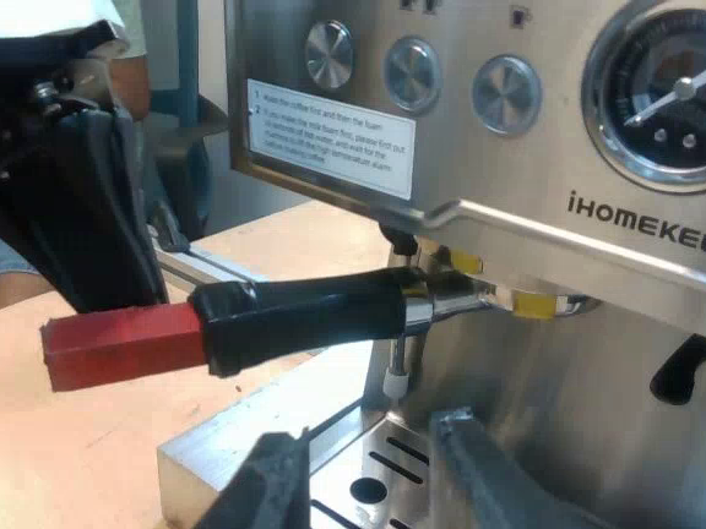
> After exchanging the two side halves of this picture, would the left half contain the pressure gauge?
yes
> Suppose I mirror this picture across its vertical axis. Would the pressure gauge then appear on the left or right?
left
